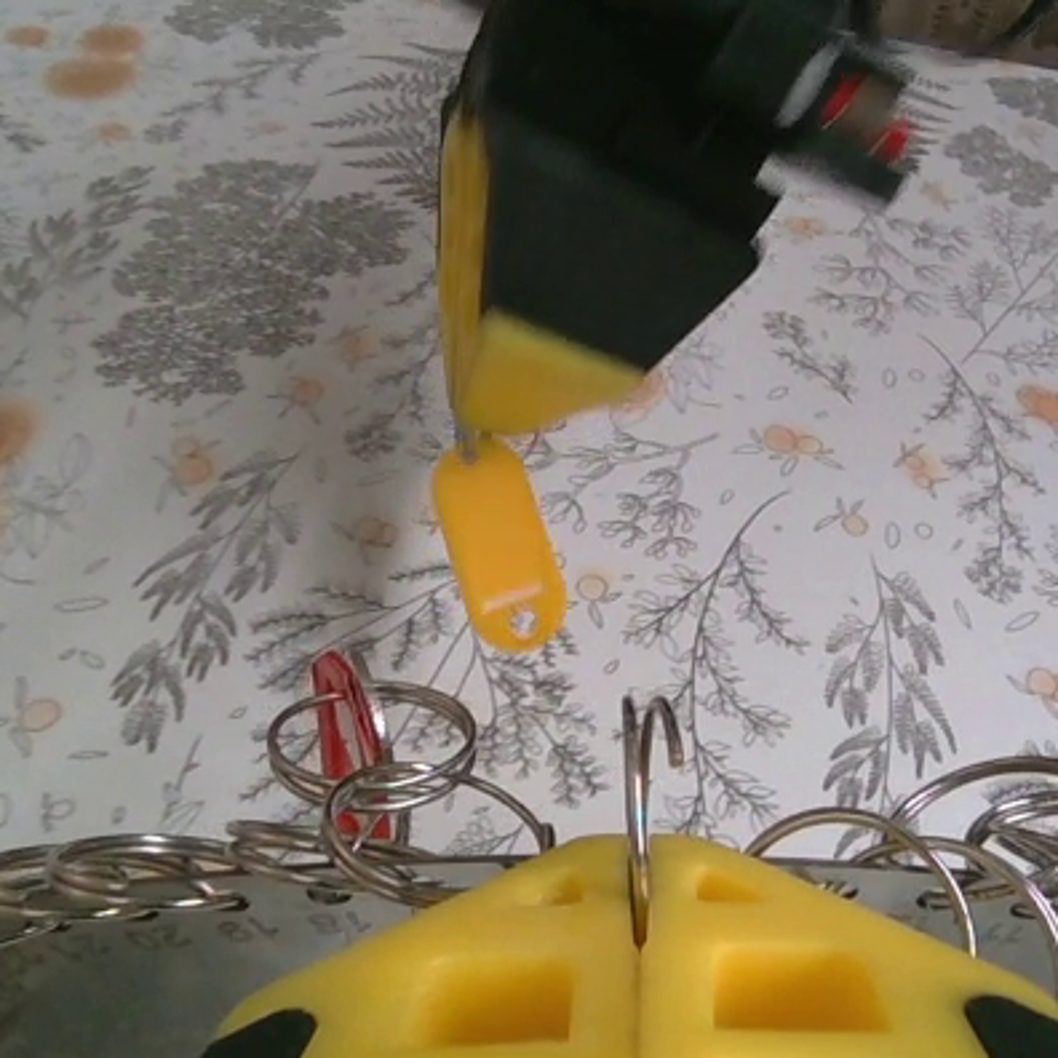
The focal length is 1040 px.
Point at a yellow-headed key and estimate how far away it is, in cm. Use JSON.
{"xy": [498, 554], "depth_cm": 22.4}
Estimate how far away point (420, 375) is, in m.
0.364
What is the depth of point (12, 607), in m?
0.283
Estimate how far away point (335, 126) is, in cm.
47.3
